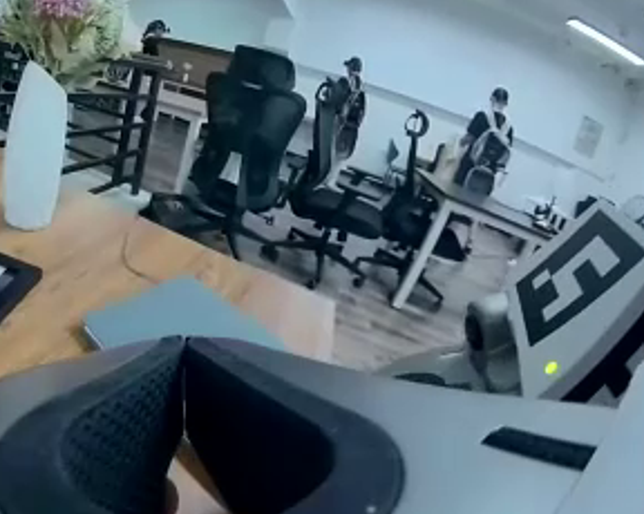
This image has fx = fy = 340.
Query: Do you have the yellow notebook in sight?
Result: no
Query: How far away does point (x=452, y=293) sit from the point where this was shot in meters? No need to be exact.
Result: about 3.0m
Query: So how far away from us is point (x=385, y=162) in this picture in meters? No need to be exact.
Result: about 5.2m
